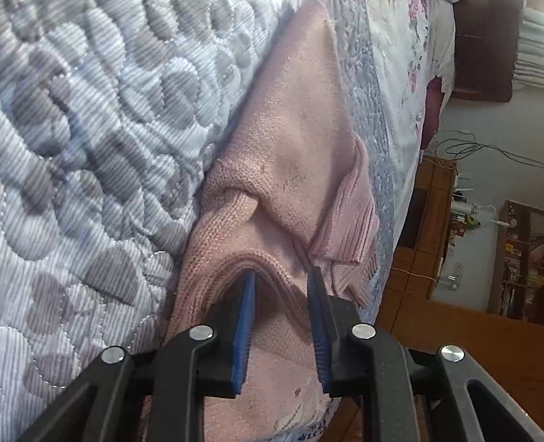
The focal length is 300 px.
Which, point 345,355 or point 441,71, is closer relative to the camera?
point 345,355

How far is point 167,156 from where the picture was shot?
0.385ft

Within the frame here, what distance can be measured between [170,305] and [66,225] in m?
0.06

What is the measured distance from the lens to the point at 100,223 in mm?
96

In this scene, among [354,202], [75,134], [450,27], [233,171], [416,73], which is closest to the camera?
[75,134]

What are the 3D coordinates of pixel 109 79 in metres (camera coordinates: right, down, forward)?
(-0.057, -0.047, 0.081)

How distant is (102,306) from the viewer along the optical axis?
98mm

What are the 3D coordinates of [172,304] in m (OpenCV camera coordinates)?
(-0.047, 0.040, 0.131)

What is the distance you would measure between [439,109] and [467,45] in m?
0.52

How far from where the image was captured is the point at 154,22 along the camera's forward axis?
8.8 centimetres

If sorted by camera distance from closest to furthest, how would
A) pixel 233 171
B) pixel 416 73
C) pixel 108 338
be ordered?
pixel 108 338 → pixel 233 171 → pixel 416 73

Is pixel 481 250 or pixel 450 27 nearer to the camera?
pixel 450 27

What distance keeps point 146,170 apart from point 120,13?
63 mm

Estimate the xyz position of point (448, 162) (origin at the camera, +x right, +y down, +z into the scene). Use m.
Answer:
(1.469, -0.466, 2.102)

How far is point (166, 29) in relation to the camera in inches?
3.72

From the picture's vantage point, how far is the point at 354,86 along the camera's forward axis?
14.30 inches

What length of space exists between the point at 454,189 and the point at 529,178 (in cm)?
76.0

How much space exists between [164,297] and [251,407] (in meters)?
0.17

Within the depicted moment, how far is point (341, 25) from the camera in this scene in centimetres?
27.8

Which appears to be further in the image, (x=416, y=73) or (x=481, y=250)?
(x=481, y=250)

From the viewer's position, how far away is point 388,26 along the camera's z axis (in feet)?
1.43

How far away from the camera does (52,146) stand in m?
0.07

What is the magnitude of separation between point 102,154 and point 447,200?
2.34 meters
